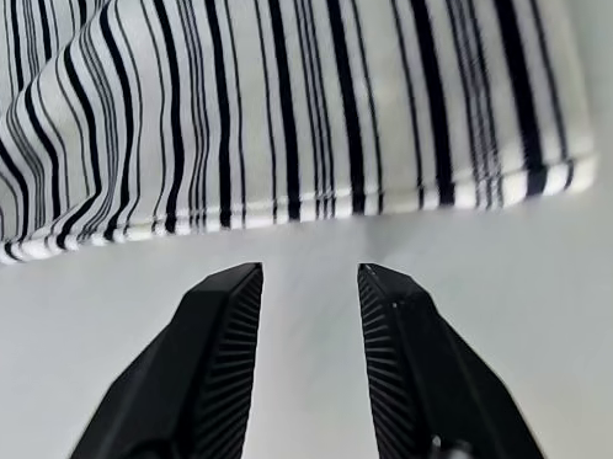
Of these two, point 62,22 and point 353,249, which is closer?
point 353,249

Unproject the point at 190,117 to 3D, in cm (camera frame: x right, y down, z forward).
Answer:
(-4.6, -4.4, 15.3)

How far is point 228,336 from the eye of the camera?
0.066 meters

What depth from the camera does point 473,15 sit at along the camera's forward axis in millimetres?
117

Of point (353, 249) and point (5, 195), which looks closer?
point (353, 249)

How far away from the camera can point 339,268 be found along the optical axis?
0.126 meters

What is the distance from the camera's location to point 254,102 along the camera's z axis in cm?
14.3

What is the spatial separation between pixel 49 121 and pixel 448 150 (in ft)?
0.564

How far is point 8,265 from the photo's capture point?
194 millimetres

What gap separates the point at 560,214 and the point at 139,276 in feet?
0.518

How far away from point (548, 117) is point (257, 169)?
0.308 ft

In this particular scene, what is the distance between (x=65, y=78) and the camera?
0.173m

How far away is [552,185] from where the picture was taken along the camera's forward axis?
107 mm

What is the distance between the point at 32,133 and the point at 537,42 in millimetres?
205

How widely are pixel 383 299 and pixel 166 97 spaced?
0.131m

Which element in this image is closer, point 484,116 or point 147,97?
point 484,116

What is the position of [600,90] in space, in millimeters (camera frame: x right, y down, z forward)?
(83, -39, 106)

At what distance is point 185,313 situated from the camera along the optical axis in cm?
6.7

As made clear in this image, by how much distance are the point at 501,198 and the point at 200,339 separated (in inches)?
3.75

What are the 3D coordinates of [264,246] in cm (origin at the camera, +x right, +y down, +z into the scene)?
(-1.6, 0.7, 14.0)

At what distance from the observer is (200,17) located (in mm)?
153
